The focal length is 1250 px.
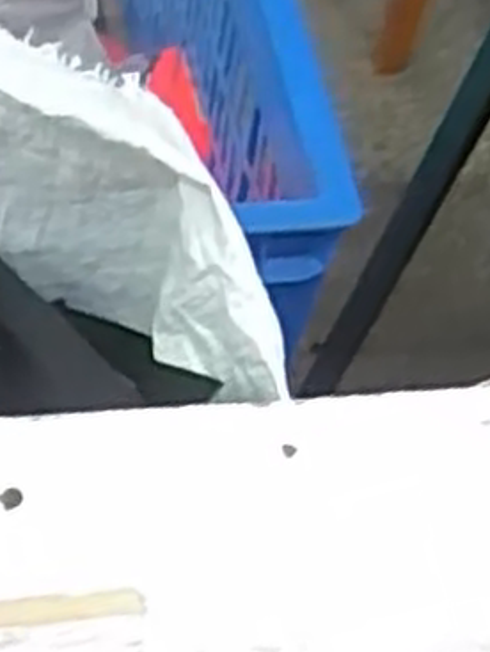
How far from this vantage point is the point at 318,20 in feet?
5.492

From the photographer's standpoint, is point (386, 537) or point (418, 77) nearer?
point (386, 537)

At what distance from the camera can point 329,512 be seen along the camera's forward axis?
0.464m

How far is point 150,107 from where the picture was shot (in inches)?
23.69

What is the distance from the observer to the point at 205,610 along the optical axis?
0.433m

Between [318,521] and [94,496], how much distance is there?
8.1cm

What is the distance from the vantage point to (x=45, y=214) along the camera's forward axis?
0.697m

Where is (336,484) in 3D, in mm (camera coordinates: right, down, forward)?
(33, 57, 470)

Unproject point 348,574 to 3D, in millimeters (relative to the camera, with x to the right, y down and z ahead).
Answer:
(35, 86, 451)

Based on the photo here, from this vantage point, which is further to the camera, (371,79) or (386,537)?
(371,79)

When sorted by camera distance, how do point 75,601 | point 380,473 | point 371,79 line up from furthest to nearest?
point 371,79
point 380,473
point 75,601

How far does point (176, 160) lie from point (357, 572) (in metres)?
0.216

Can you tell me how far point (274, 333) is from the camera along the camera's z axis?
1.902 feet

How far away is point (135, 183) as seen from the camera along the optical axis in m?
0.639

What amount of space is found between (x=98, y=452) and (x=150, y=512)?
29 millimetres

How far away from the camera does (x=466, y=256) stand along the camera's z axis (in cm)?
149.3

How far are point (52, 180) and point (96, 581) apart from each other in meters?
0.292

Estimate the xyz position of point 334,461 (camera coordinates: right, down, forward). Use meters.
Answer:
(0.032, 0.049, 0.475)

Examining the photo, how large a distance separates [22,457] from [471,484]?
0.544 feet

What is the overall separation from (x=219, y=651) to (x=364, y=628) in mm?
51

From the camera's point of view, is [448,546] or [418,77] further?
[418,77]

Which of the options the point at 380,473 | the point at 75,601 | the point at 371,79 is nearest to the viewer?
the point at 75,601

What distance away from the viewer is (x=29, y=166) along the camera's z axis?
2.171 ft
